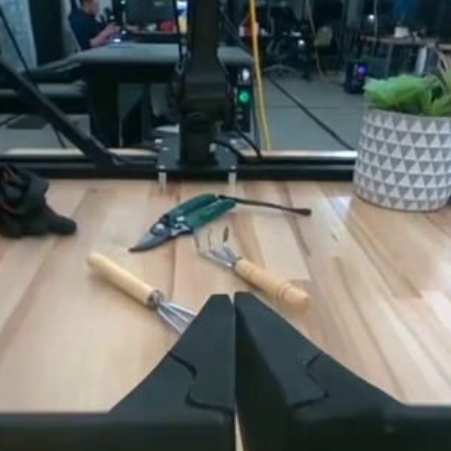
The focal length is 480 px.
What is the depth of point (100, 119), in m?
1.232
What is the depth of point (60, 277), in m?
0.466
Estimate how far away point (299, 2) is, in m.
6.102
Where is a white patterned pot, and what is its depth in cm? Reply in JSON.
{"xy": [410, 144], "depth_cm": 59.3}
